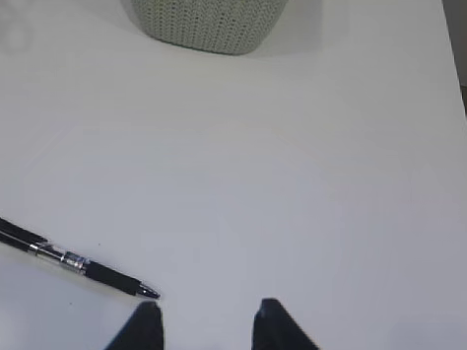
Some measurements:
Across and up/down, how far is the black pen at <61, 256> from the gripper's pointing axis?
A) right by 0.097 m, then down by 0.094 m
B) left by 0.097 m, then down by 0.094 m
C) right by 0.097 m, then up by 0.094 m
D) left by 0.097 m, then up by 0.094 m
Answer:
B) left by 0.097 m, then down by 0.094 m
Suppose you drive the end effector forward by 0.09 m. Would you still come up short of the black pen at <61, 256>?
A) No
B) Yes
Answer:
B) Yes
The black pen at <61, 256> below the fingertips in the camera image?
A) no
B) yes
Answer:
A) no
